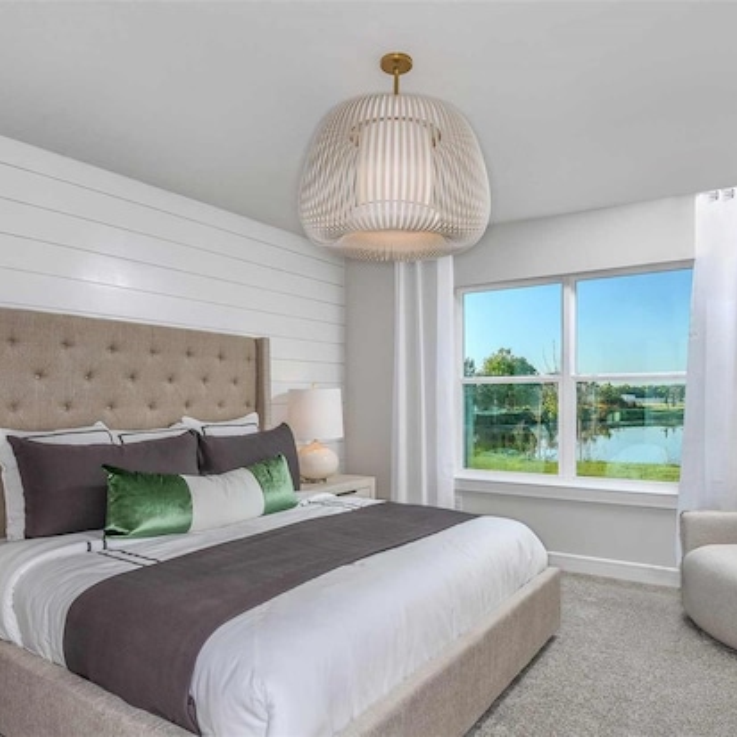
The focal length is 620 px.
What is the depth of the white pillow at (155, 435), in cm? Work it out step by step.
Endpoints: (114, 437), (190, 430)
Real size ≈ 37.5 cm
Apparent size = √((190 − 114)² + (437 − 430)²) = 76 px
Depth = focal length × real size ÷ apparent size = 620 × 37.5 ÷ 76 = 305.9 cm
